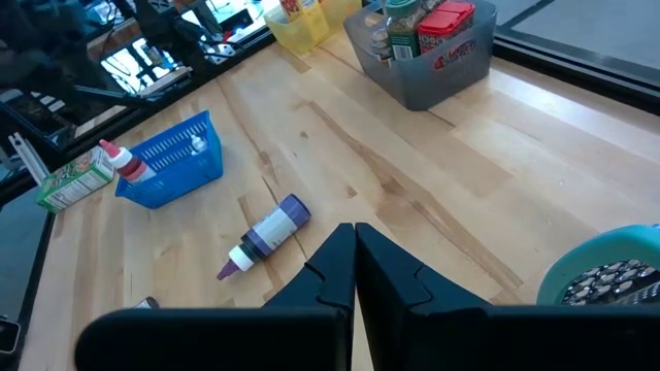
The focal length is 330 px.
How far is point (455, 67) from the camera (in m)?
0.398
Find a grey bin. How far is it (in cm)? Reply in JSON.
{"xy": [420, 83], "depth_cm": 40.3}
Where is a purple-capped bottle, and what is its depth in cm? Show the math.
Location: (271, 231)
Opposite edges: (218, 279), (302, 203)
Apparent size = √((302 − 218)² + (279 − 203)²) = 113 px
Physical size ≈ 12.1 cm
Depth = focal length × physical size ÷ apparent size = 330 × 12.1 ÷ 113 = 35.3 cm
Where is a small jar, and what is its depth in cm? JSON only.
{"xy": [399, 32], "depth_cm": 43.3}
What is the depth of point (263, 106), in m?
0.590
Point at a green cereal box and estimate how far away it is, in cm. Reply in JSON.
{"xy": [86, 174], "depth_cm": 58.3}
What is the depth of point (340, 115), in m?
0.493
